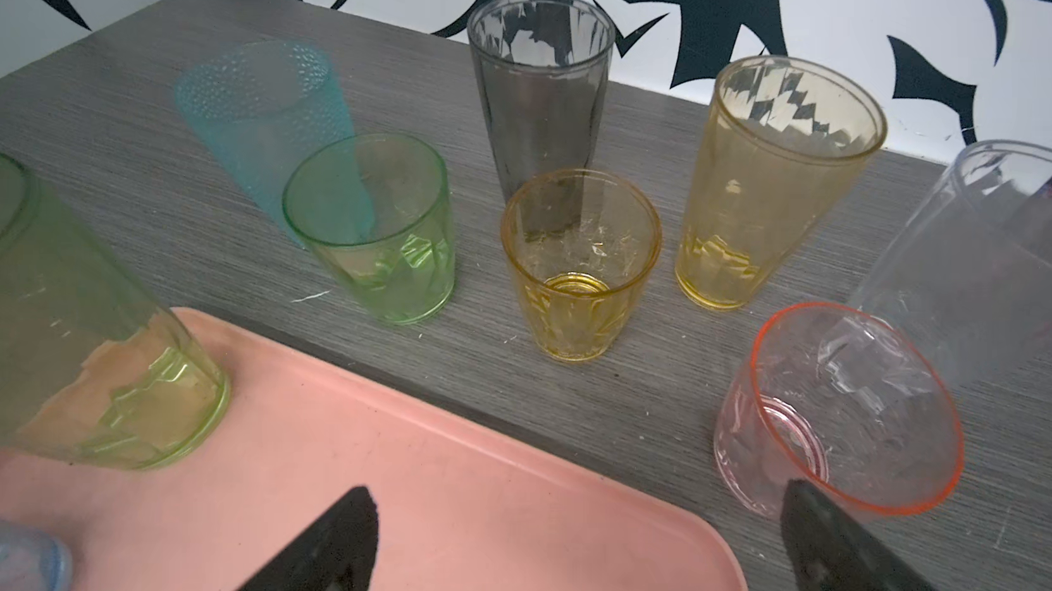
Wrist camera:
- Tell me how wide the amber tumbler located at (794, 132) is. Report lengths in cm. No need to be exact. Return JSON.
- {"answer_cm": 7}
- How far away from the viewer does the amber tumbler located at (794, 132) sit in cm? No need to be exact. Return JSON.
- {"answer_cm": 25}
